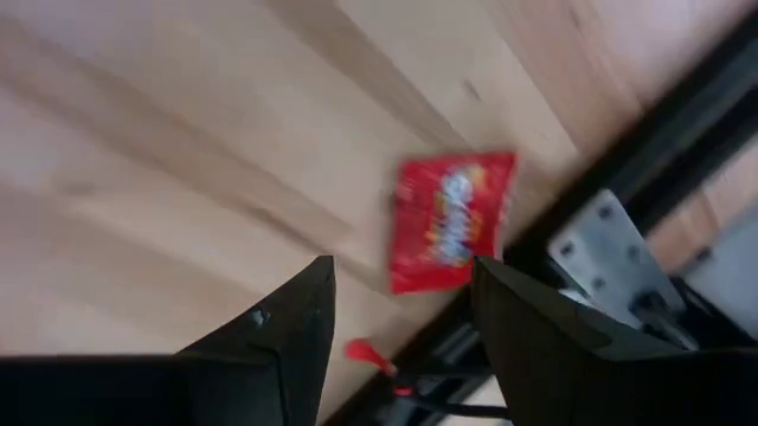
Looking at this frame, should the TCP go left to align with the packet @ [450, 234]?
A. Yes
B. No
B. No

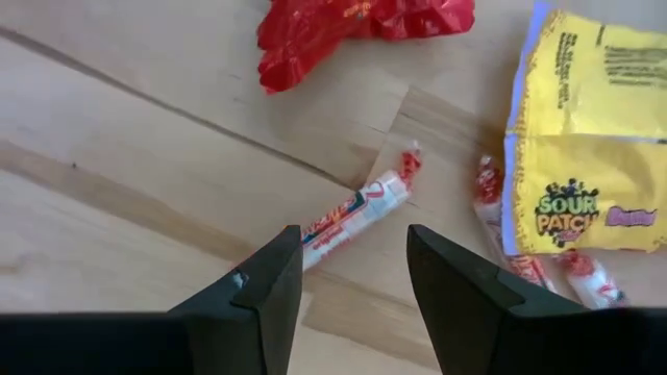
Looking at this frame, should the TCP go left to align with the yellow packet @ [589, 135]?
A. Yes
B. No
B. No

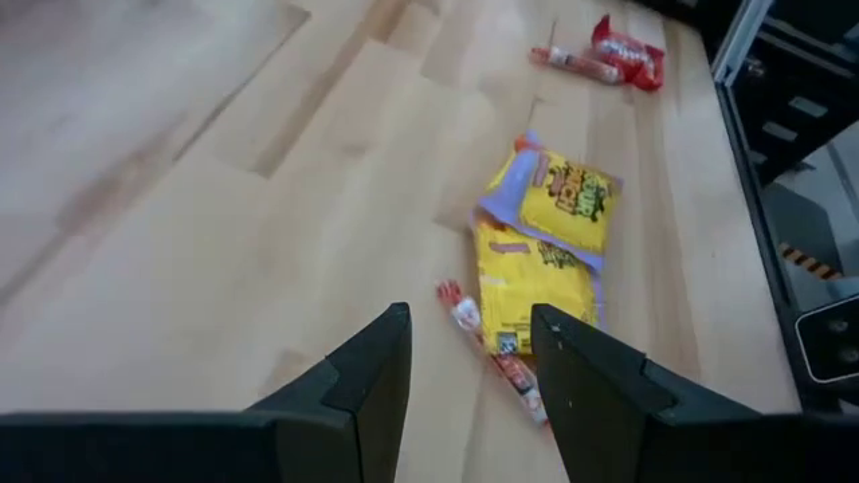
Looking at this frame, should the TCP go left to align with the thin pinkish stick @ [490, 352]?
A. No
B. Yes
A. No

